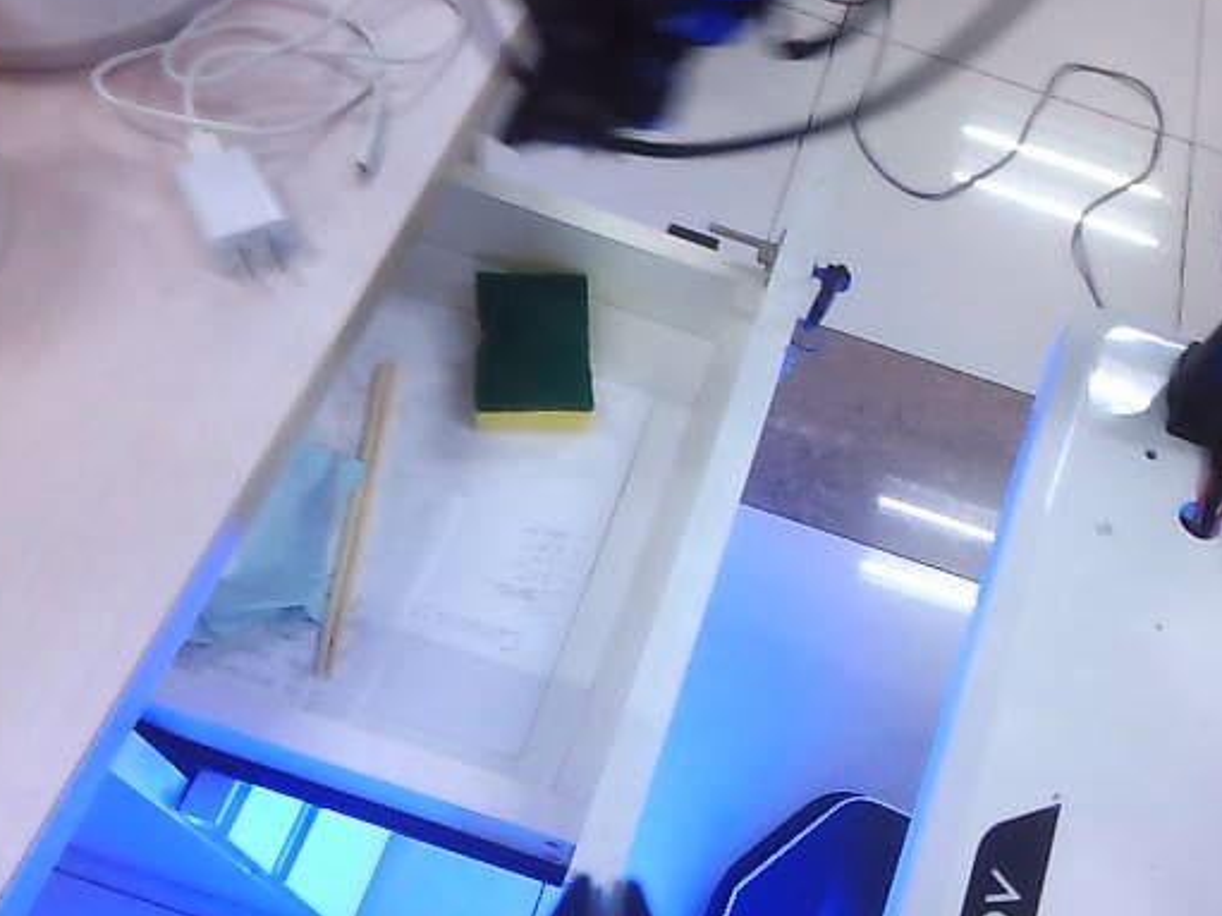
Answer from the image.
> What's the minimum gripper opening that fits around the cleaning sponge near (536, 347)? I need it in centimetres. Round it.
7 cm, roughly.
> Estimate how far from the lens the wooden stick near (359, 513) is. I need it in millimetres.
It's 619 mm away.
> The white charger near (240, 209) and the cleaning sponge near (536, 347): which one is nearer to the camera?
Looks like the white charger.
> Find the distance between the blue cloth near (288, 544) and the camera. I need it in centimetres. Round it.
The camera is 58 cm from the blue cloth near (288, 544).
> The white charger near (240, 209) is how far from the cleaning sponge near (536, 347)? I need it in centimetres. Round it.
22 cm or so.
